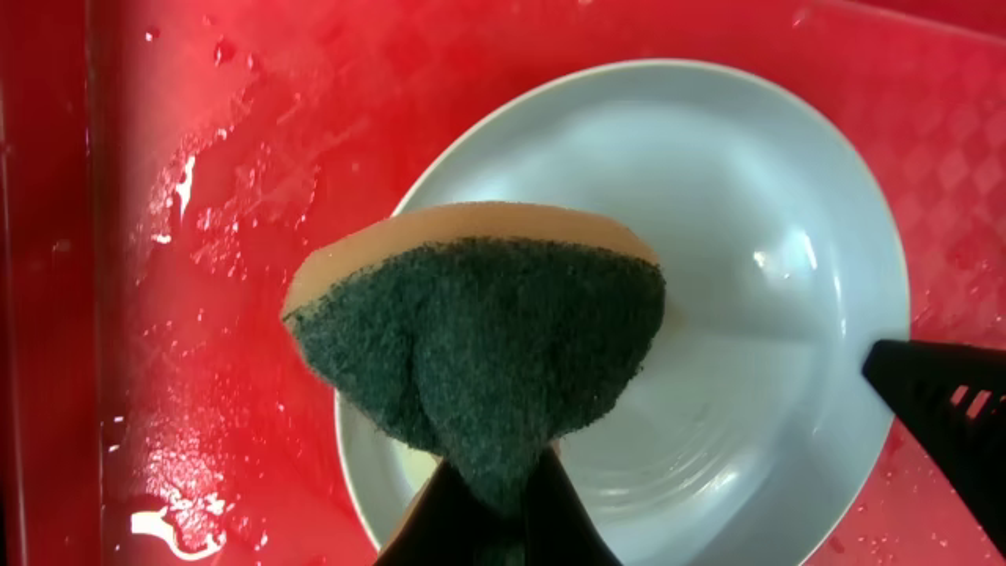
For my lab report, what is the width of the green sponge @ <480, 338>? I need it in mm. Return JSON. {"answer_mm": 39}
